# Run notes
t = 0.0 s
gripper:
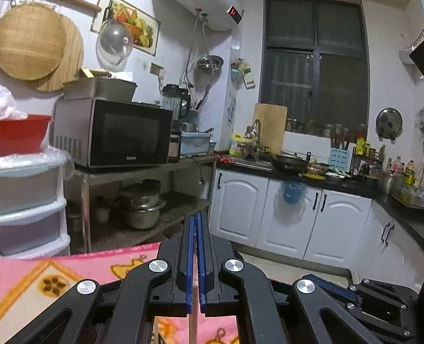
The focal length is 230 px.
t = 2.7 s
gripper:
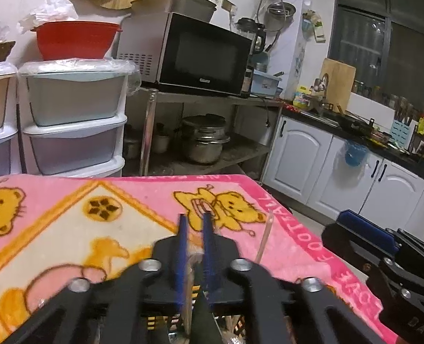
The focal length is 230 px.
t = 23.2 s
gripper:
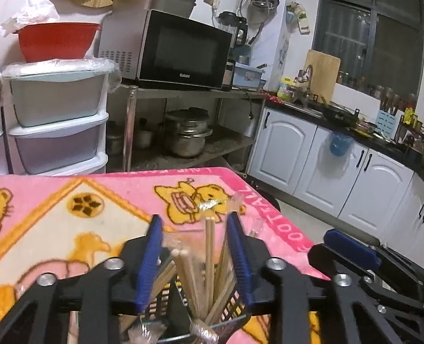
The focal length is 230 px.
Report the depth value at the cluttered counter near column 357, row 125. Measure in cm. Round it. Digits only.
138

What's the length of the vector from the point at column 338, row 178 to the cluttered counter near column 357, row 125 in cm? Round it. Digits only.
41

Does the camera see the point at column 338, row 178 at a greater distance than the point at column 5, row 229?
yep

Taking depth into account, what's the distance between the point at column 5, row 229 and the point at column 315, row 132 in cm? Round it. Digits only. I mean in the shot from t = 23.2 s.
168

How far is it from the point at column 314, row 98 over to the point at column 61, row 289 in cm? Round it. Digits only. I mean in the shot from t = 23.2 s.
209

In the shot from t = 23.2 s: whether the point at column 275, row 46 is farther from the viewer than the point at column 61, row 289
yep

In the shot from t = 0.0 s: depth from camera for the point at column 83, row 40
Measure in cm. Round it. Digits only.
90

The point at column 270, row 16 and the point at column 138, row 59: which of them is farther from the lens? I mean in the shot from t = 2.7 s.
point at column 270, row 16

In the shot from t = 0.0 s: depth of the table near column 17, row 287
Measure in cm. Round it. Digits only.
36

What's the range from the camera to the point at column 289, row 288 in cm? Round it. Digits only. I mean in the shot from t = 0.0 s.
7

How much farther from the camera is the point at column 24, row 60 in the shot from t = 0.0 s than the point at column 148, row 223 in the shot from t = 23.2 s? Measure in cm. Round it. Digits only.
16

